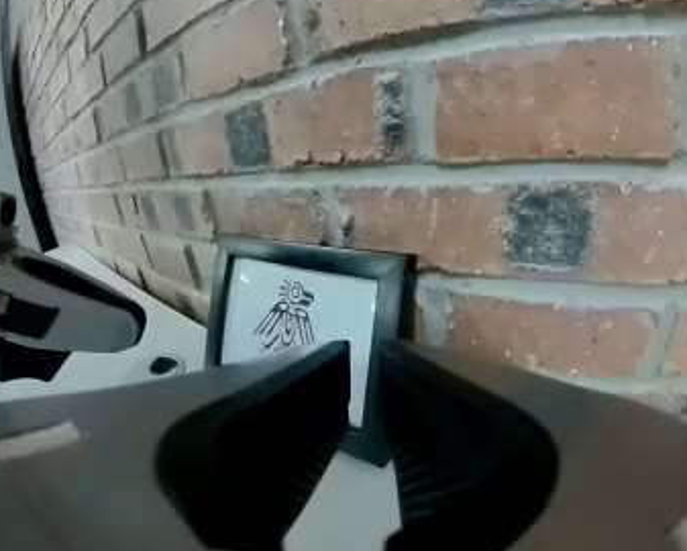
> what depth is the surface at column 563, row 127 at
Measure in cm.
9.4
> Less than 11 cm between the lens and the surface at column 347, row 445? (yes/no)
No.
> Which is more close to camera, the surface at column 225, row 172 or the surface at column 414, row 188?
surface at column 414, row 188
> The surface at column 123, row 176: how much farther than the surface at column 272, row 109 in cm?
16.3
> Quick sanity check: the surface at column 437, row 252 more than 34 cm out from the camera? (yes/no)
No.
